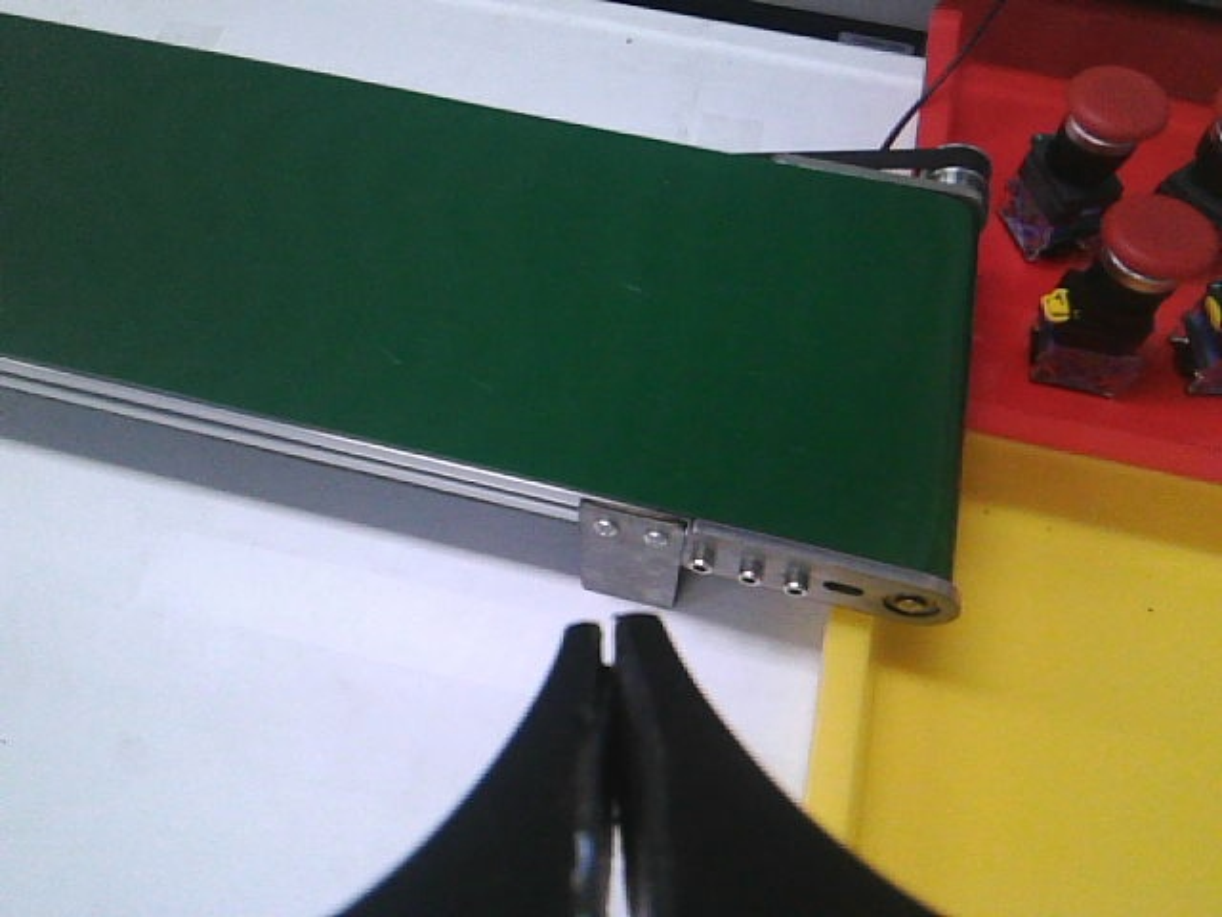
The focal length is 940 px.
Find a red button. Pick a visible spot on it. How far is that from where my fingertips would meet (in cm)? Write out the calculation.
Where the fingertips would meet: at (628, 694), depth ≈ 11.7 cm
Red button: at (1117, 104), depth ≈ 35.7 cm
Forward = object depth − fingertip depth = 35.7 − 11.7 = 24.0 cm
Right of the fingertips ≈ 19.0 cm
Down from the fingertips ≈ -15.7 cm
Distance = √(forward² + right² + down²) = √(24.0² + 19.0² + (-15.7)²) = 34.4 cm
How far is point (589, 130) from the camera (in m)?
0.356
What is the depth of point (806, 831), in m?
0.071
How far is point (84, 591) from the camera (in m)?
0.340
